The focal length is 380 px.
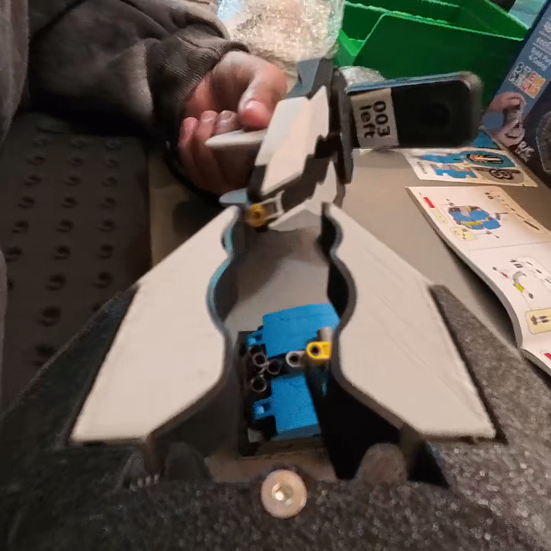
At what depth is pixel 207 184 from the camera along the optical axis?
265 millimetres

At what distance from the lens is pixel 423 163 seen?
16.54 inches

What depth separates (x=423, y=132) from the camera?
24.1cm

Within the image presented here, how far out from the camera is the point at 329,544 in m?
0.049

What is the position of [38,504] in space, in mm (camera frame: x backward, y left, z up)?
(-58, 33, -31)

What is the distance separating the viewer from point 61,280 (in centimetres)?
21.9

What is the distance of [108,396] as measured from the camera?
0.072 metres

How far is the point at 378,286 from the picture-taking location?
0.093m

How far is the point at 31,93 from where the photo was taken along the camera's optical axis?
0.986ft

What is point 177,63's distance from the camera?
0.275 meters
